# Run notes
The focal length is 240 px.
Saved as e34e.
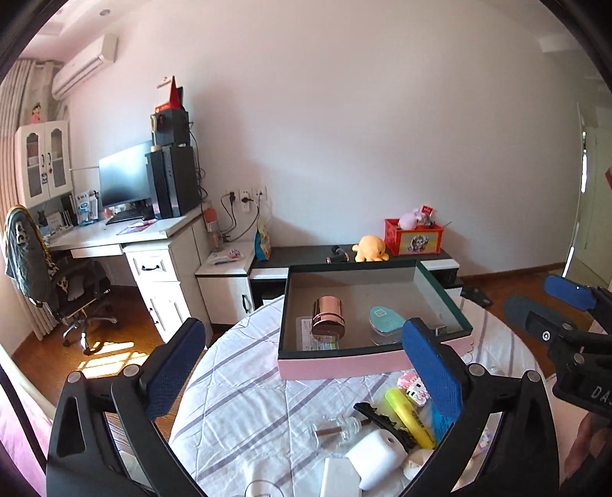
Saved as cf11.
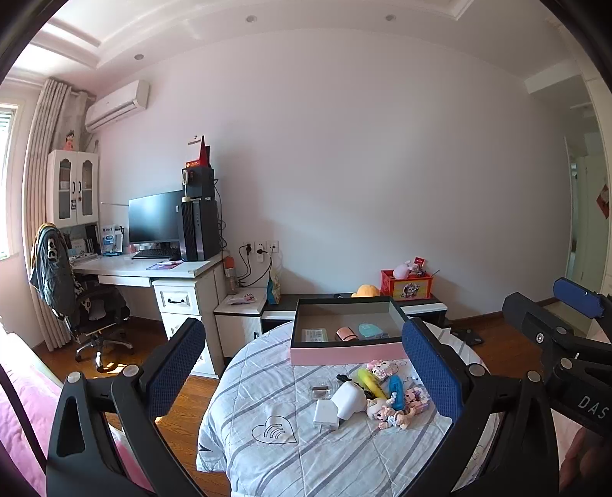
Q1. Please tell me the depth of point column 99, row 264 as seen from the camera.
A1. Around 128.1 cm.

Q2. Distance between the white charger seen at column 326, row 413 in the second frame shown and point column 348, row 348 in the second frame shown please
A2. Around 16.3 cm.

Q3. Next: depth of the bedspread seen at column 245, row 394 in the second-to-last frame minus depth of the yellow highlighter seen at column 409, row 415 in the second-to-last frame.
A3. Around 5.6 cm.

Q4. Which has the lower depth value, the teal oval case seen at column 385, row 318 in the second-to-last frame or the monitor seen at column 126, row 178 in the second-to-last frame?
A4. The teal oval case.

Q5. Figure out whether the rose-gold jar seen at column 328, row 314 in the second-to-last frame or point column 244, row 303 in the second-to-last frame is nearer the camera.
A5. The rose-gold jar seen at column 328, row 314 in the second-to-last frame.

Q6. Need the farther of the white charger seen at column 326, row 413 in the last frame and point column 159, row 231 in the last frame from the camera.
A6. Point column 159, row 231 in the last frame.

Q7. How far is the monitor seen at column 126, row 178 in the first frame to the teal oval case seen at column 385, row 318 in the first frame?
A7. Around 158.7 cm.

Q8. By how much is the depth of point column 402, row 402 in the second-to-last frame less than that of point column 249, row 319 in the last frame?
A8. 108.9 cm.

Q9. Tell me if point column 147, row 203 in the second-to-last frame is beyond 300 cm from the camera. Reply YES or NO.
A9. NO.

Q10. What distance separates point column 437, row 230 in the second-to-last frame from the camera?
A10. Around 123.7 cm.

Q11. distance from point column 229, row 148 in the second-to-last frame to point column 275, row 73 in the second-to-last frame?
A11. Around 53.5 cm.

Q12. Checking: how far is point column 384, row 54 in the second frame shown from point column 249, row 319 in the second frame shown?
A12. Around 221.7 cm.

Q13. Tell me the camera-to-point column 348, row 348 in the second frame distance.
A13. Around 44.3 cm.

